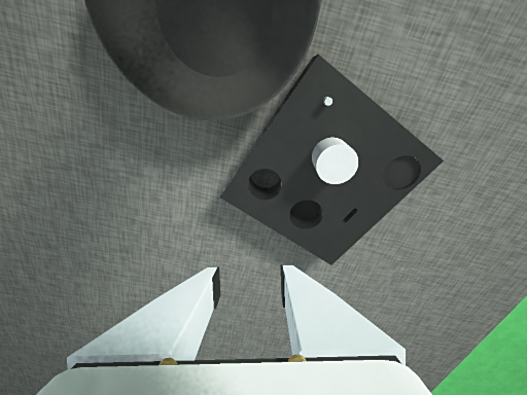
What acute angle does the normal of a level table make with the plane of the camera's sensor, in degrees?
64
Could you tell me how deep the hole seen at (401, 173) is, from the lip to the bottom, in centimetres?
0.5
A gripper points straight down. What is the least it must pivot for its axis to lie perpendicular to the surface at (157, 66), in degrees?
40
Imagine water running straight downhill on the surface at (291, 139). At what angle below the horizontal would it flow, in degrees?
0
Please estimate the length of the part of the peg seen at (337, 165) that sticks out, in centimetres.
3.1
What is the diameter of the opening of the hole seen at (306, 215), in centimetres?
4.1
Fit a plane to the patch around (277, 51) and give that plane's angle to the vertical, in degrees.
54
